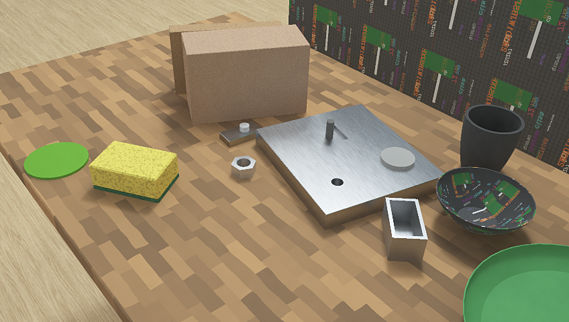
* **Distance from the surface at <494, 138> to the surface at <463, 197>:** 9 cm
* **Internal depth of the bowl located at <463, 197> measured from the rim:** 4 cm
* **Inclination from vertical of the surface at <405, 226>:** 90 deg
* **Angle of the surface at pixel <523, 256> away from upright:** 48 deg
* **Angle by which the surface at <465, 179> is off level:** 54 deg
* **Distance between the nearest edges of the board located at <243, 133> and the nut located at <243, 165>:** 5 cm
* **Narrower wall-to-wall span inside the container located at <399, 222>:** 3 cm
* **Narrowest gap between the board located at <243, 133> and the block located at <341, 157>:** 1 cm
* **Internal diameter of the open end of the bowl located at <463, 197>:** 12 cm
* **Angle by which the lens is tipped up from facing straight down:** 54 deg
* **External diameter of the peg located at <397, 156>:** 5 cm
